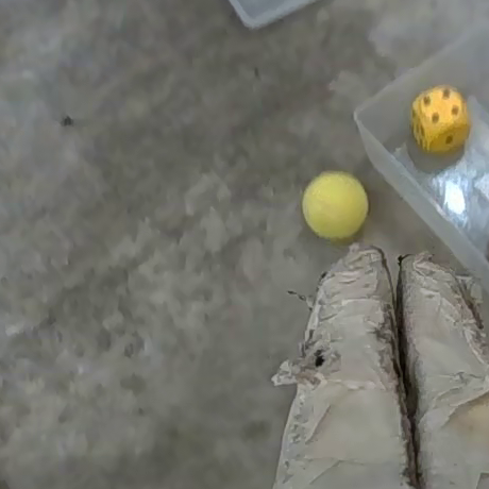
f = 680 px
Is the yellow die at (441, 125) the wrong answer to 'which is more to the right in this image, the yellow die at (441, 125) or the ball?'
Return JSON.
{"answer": "no"}
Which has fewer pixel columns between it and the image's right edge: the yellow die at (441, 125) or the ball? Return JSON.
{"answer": "the yellow die"}
